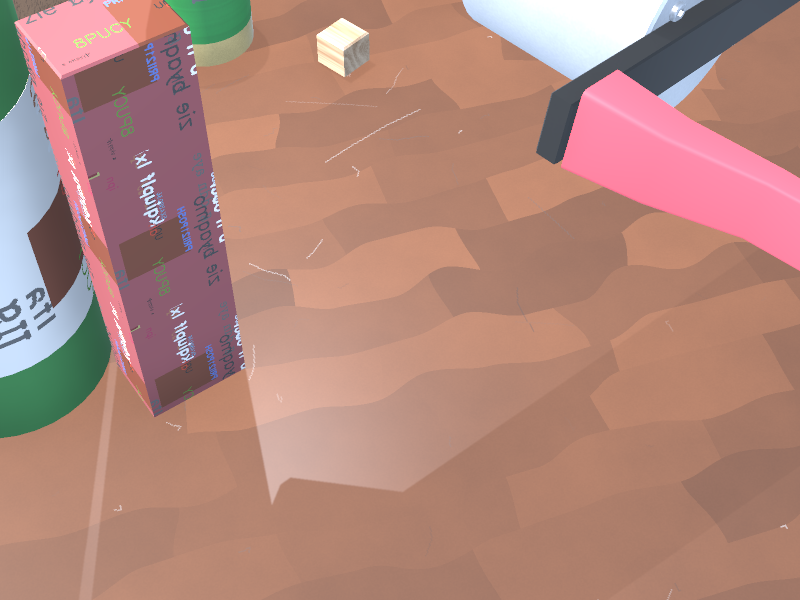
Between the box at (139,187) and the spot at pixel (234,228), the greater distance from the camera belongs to the spot at pixel (234,228).
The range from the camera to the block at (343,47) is 637 mm.
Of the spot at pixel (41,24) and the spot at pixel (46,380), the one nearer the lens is the spot at pixel (41,24).
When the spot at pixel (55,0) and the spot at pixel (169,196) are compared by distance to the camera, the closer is the spot at pixel (169,196).
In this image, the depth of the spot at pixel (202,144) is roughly 424 mm.
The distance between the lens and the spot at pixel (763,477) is 495 mm.
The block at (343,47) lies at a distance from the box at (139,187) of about 244 mm.
